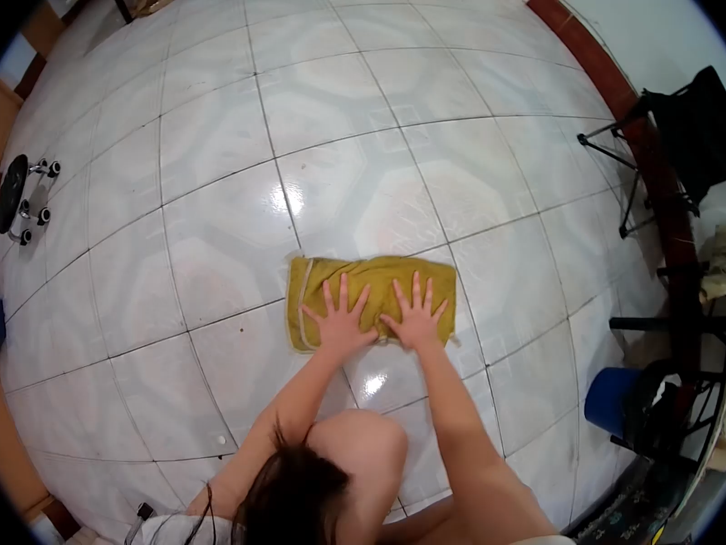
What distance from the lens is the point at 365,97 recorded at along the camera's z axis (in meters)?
0.613

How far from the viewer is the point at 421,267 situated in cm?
57.4

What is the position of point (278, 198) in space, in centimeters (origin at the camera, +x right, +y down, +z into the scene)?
(-17.9, -15.6, 56.0)

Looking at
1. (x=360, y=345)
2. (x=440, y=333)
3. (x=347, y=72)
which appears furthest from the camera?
(x=347, y=72)

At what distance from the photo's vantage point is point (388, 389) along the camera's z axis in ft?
1.788

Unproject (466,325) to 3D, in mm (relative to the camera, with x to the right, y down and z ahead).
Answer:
(224, 114, 575)

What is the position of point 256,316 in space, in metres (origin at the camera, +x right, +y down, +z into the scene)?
(-0.215, 0.089, 0.532)

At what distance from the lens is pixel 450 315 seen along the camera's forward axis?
0.568m

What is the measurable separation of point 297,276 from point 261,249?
96mm

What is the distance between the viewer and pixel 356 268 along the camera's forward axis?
55.1cm

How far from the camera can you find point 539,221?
24.93 inches

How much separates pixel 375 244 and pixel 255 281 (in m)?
0.257

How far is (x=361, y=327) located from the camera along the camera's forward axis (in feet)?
1.759

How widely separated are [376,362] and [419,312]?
13.7cm

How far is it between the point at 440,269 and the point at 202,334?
52.7cm

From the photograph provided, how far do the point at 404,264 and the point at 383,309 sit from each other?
0.103 m

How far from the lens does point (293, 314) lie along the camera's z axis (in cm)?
53.6

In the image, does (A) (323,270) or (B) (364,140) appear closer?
(A) (323,270)

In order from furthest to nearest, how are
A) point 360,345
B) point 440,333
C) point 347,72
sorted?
point 347,72 → point 440,333 → point 360,345

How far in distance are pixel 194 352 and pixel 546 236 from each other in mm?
905

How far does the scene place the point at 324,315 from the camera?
52.9 cm

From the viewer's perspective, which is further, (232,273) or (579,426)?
(579,426)

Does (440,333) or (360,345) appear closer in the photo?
(360,345)
